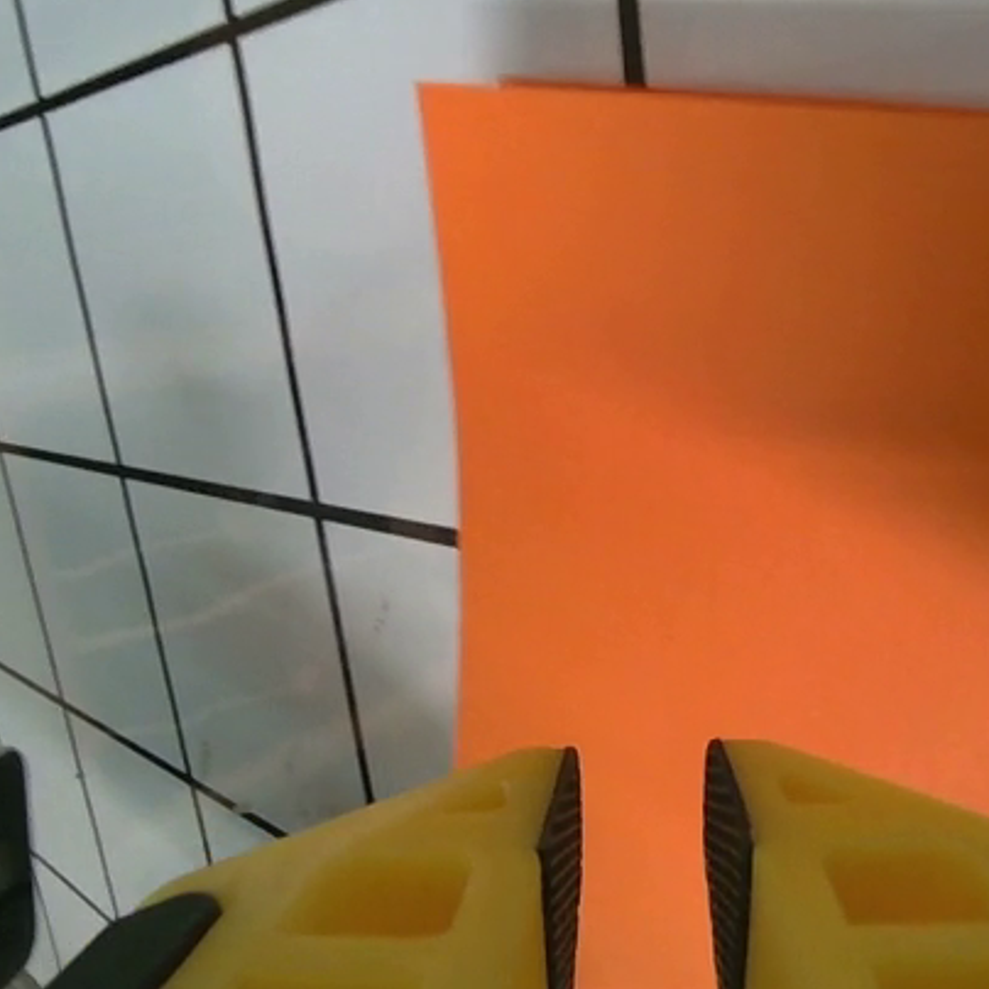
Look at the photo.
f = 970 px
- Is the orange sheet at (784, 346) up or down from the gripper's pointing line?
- Up.
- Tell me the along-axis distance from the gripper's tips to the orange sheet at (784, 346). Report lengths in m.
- 0.050m.
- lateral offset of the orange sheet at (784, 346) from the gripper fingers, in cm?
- Right by 1.9cm.
